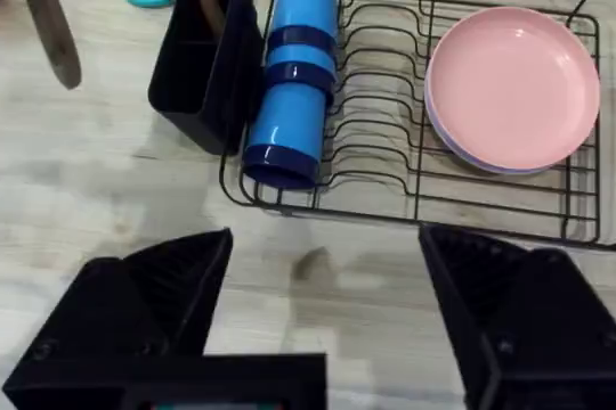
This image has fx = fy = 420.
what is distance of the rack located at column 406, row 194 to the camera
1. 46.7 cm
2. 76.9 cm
1.

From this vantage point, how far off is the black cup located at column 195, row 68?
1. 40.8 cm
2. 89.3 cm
1.

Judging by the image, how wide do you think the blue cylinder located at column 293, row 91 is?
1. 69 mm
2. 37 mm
1.

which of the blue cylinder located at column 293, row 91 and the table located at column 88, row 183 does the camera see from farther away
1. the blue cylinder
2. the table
2.

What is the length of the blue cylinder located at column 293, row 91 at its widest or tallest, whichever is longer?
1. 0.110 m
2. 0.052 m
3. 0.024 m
1.

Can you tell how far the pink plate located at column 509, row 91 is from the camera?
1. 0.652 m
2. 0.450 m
2.

